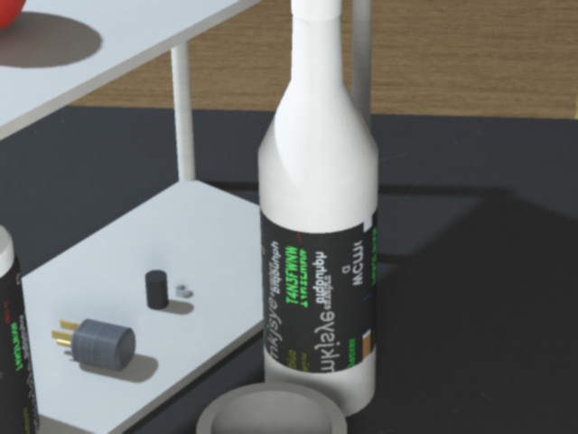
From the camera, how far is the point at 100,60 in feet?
3.222

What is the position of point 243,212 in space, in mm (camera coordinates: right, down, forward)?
(-36, -3, 1319)

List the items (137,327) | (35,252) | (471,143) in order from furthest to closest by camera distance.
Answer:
(471,143) > (35,252) > (137,327)

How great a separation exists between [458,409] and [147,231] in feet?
1.025

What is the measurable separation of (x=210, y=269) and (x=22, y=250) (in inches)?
6.18

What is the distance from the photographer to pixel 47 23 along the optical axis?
1027 mm

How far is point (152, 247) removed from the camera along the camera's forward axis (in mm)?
1279

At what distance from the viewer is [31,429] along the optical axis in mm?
1067

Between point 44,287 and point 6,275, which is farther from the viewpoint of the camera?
point 44,287

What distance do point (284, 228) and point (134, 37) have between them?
5.95 inches

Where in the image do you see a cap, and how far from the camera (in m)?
(156, 289), 1.197 m

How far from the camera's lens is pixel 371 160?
1.027 m

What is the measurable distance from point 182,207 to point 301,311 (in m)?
0.289

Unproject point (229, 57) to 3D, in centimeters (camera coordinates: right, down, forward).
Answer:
(-12.0, -32.3, 334.6)

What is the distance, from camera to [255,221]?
130.9cm

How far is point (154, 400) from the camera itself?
3.675 ft

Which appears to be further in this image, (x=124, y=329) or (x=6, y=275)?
(x=124, y=329)

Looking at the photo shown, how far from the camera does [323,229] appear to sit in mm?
1028
